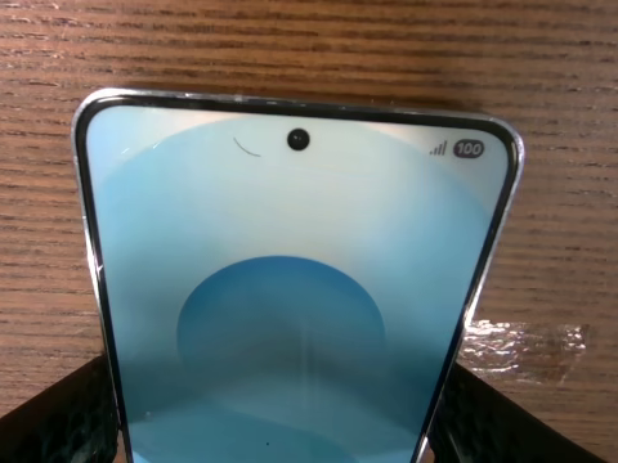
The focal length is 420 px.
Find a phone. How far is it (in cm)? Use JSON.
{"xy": [295, 219], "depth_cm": 6.7}
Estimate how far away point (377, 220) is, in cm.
6.7
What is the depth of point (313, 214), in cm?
6.6
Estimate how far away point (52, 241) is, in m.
0.081
